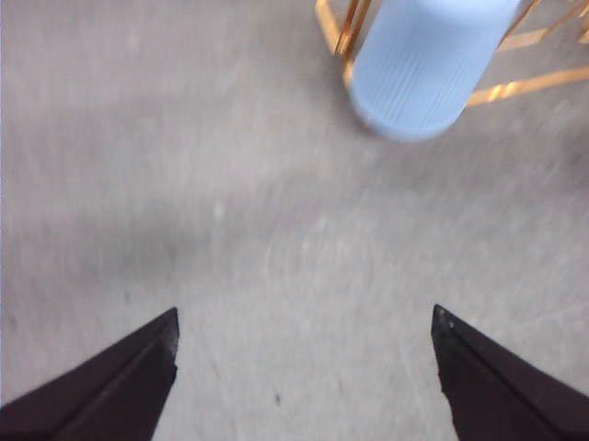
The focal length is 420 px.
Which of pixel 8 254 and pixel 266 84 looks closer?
pixel 8 254

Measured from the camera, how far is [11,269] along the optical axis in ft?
0.934

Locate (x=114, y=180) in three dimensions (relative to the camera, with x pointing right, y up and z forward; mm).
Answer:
(-139, 29, 305)

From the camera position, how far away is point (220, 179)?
31.4 centimetres

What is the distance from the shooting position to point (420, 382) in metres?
0.297

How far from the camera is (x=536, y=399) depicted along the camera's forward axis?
3.10 inches

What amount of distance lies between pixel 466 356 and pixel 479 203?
25.6 cm

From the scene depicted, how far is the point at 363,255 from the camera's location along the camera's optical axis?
1.026ft

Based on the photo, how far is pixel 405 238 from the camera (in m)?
0.319

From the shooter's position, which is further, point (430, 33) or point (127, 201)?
point (127, 201)

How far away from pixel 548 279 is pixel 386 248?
0.128 m

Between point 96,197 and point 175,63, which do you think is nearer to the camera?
point 96,197

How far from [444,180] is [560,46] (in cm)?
17.2

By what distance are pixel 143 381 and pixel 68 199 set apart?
0.245m

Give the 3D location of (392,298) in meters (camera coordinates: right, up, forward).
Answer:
(0.063, -0.058, 0.308)

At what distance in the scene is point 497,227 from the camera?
0.329 m

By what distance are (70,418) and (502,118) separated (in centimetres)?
36.4

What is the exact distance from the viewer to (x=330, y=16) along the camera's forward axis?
1.159ft

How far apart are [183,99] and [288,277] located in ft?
0.522

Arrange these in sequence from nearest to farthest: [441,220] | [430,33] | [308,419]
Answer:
[430,33] < [308,419] < [441,220]

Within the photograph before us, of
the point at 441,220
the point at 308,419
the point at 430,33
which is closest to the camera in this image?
the point at 430,33

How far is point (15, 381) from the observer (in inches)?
10.62

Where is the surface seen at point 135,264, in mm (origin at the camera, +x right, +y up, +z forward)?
(-120, -31, 294)
